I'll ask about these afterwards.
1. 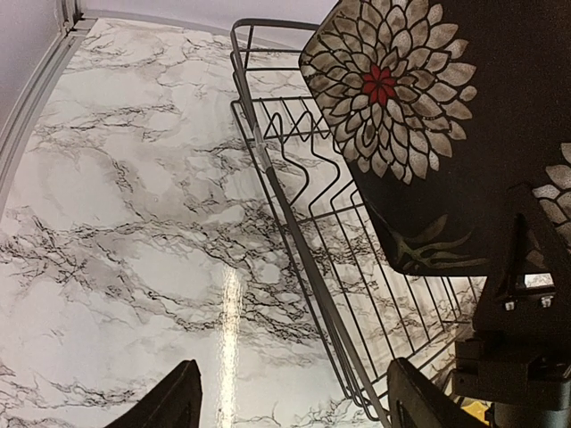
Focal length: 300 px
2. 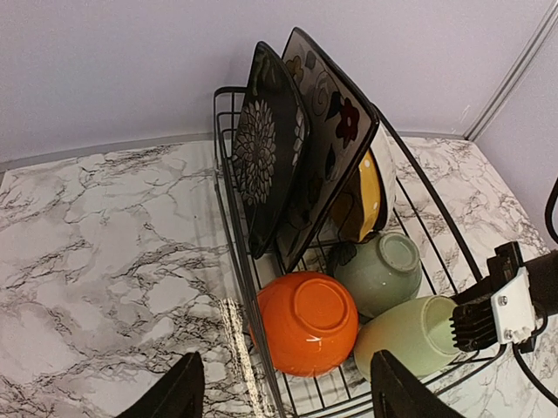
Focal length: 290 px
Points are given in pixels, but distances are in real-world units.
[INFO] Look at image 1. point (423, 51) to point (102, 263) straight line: 31 cm
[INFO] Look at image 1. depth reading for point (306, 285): 31 cm
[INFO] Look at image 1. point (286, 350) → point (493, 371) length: 21 cm
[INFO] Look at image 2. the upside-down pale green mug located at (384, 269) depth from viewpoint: 31 cm
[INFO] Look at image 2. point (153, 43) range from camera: 33 cm
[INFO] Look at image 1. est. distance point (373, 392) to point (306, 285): 14 cm
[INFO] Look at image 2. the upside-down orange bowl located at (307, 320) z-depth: 25 cm
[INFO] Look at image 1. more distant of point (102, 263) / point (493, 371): point (102, 263)
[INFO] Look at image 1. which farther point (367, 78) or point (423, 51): point (367, 78)
